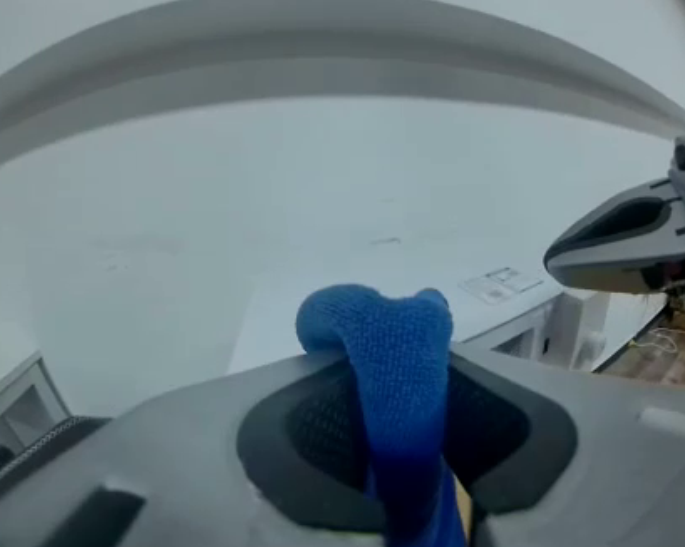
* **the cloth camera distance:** 8 cm.
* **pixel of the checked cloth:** Not visible.
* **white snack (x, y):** White snack not found.
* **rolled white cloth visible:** False.
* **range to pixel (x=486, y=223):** 60 cm.
